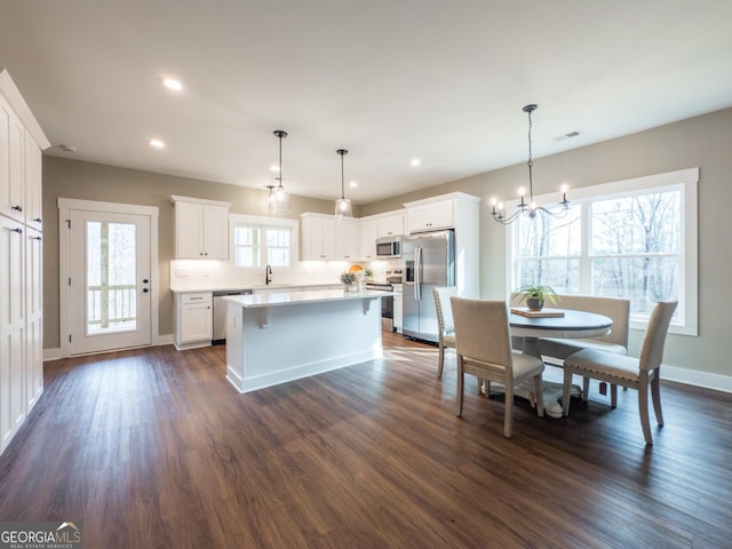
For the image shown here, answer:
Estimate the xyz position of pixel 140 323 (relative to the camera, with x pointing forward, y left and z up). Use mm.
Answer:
(4824, 3444, -741)

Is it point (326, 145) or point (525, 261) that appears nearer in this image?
point (326, 145)

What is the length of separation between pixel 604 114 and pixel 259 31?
3.28 meters

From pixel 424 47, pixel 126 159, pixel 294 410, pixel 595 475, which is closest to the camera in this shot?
pixel 595 475

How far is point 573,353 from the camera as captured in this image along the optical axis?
111 inches

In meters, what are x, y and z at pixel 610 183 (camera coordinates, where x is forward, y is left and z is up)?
(3.77, -2.91, 1.08)

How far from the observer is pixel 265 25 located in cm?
200

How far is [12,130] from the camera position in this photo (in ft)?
7.39

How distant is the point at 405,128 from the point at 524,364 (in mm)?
2641

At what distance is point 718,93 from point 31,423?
636cm

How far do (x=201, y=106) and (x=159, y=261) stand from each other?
9.82ft

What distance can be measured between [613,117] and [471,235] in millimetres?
2234

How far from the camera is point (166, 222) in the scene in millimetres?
5051

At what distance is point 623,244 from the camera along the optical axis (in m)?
3.81

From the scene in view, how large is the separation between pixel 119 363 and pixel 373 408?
11.5ft

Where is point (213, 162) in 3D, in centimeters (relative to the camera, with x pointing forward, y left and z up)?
(452, 218, 159)

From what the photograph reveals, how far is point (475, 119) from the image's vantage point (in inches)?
128

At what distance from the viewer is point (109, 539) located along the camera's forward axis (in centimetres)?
143

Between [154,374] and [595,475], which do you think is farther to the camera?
[154,374]

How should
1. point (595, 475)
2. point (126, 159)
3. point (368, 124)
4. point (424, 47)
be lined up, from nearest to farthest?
1. point (595, 475)
2. point (424, 47)
3. point (368, 124)
4. point (126, 159)

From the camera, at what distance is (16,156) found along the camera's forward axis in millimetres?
2344

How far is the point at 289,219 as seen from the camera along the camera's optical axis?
6363 mm

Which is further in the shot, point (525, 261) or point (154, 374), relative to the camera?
point (525, 261)
